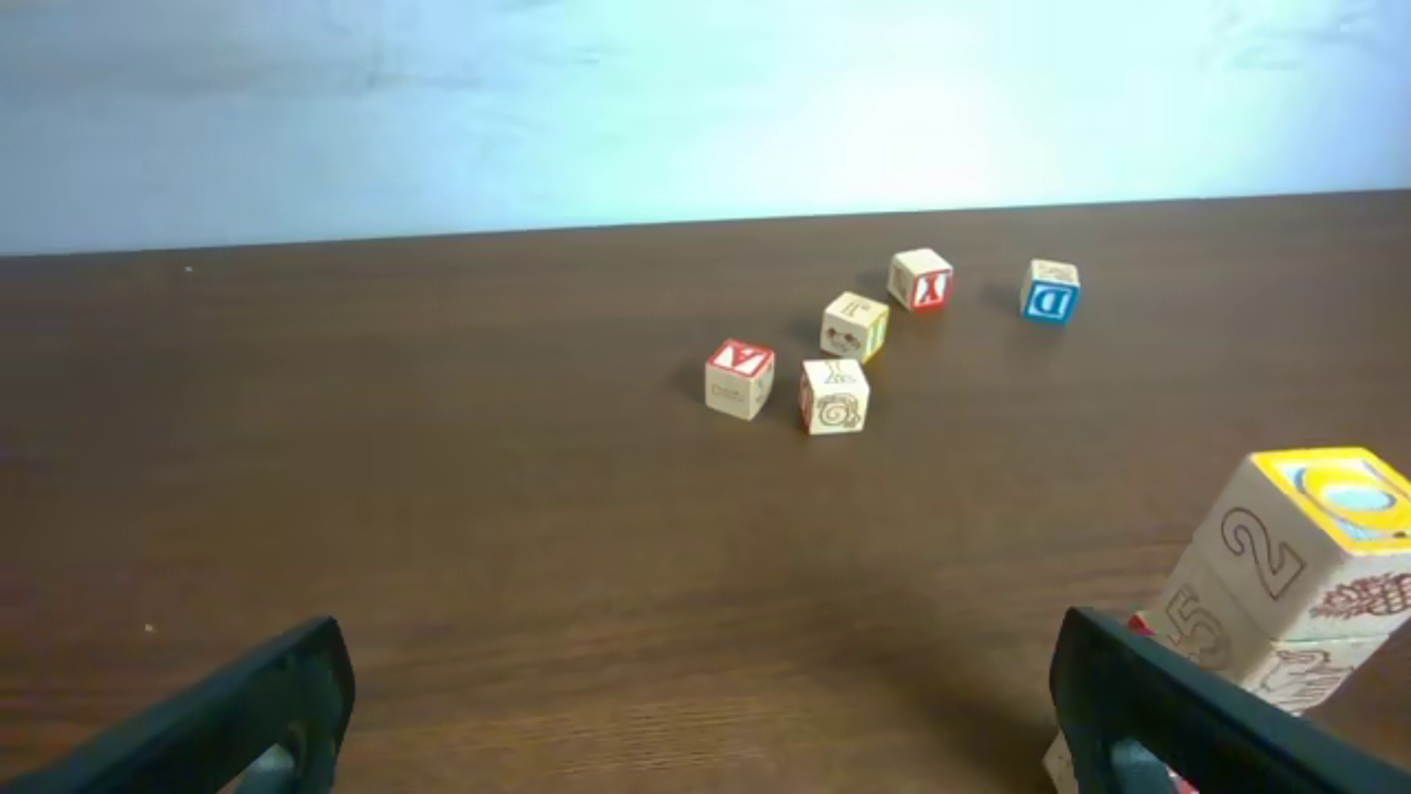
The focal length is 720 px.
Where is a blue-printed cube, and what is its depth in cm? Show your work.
Location: (1050, 279)
Endpoints: (1047, 320), (1054, 263)
Apparent size = sqrt((1054 - 1047)**2 + (320 - 263)**2) = 57 px
Real size ~ 3.9 cm
Depth = focal length * real size / apparent size = 720 * 3.9 / 57 = 49.3 cm
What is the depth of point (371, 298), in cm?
51.3
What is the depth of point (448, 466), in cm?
37.7
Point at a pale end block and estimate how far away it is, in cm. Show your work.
Location: (1301, 541)
Endpoints: (1301, 451), (1301, 638)
Apparent size = 638 - 451 = 187 px
Real size ~ 4.2 cm
Depth = focal length * real size / apparent size = 720 * 4.2 / 187 = 16.2 cm
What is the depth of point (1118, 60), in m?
0.583
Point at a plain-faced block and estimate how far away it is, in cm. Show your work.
Location: (741, 362)
Endpoints: (730, 413), (745, 344)
Apparent size = sqrt((745 - 730)**2 + (413 - 344)**2) = 71 px
Real size ~ 4.0 cm
Depth = focal length * real size / apparent size = 720 * 4.0 / 71 = 40.6 cm
